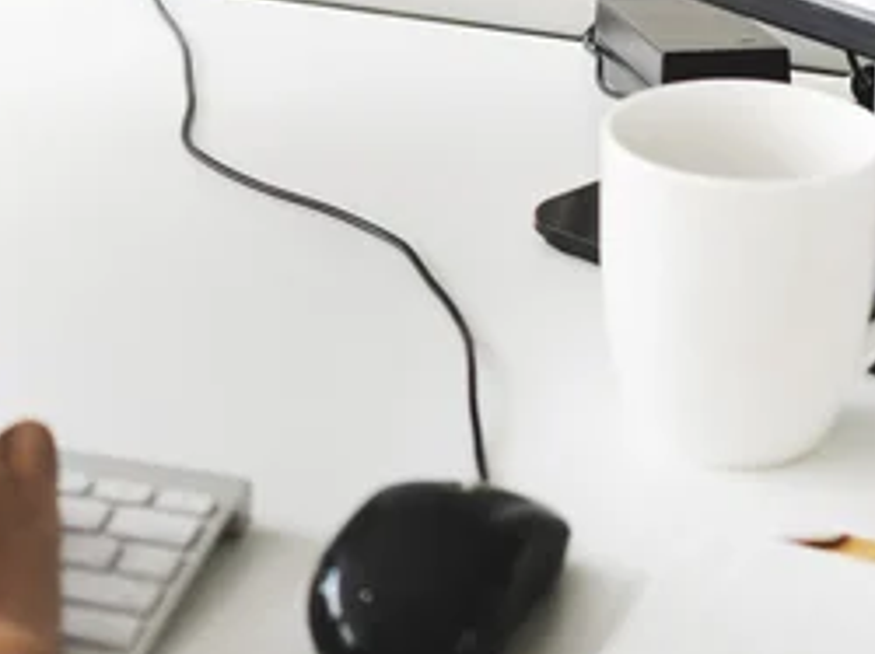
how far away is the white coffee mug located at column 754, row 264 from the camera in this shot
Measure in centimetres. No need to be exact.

Approximately 127 cm.

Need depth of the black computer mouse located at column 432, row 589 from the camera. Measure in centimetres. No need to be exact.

117 cm, roughly.

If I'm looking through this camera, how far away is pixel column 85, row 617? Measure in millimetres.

I'd estimate 1185 mm.

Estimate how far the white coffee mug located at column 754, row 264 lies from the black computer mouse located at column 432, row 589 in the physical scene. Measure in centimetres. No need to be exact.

Around 17 cm, point to point.

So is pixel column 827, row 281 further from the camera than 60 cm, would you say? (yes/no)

Yes

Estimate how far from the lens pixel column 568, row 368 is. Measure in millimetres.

About 1368 mm.

